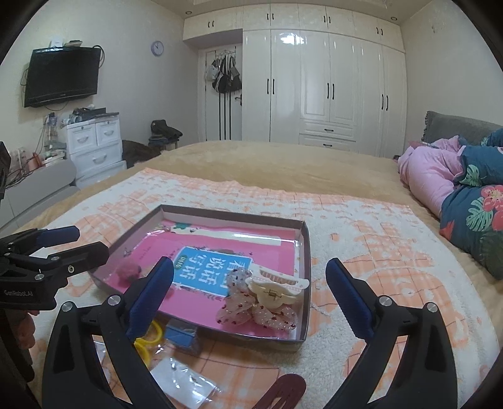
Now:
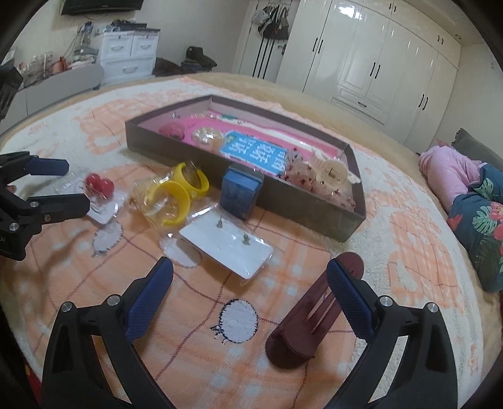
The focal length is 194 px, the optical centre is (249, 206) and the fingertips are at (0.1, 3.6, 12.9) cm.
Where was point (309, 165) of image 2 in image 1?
[249, 287]
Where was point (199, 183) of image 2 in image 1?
[154, 332]
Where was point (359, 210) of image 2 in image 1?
[301, 327]
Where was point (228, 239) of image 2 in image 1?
[179, 381]
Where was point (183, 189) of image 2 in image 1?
[140, 345]
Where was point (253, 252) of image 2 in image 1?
[199, 390]
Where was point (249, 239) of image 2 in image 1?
[196, 379]
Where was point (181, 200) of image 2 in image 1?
[141, 353]
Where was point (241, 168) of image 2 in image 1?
[177, 325]
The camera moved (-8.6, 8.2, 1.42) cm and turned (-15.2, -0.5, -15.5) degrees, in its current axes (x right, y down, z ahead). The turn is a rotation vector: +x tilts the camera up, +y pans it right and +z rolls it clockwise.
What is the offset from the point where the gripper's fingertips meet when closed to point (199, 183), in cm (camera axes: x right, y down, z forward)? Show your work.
In image 1: (154, 332)
Lens distortion: too large to triangulate
Depth: about 17.6 cm
Right of the camera: about -4.7 cm
Down from the camera: about -2.2 cm
From the fingertips = (right, down, depth) - fingertips = (-4.7, -2.2, 17.6) - (0.1, 3.6, 12.9) = (-4.8, -5.8, 4.7) cm
If I closed now, would that point be between the fingertips? no
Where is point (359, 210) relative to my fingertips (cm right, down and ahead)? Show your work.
In image 1: (301, 327)
Lens distortion: too large to triangulate
Depth: about 17.7 cm
Right of the camera: about 11.3 cm
Down from the camera: about 0.4 cm
From the fingertips = (right, down, depth) - fingertips = (11.3, 0.4, 17.7) - (0.1, 3.6, 12.9) = (11.2, -3.2, 4.8) cm
If I closed now, would that point be between the fingertips? no
